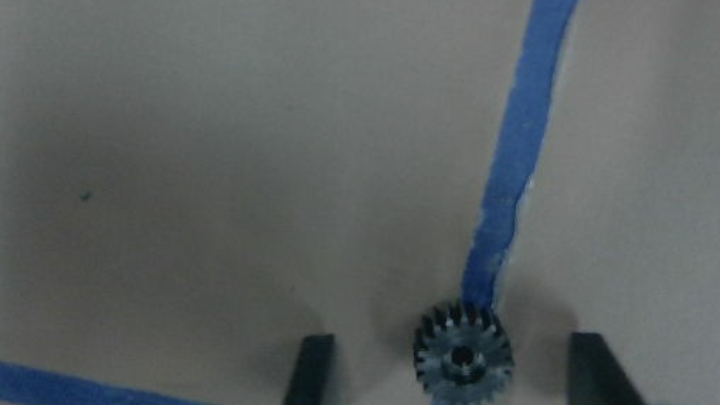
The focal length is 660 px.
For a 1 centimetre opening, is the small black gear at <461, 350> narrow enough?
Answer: no
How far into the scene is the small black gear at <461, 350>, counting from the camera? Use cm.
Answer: roughly 14.9 centimetres
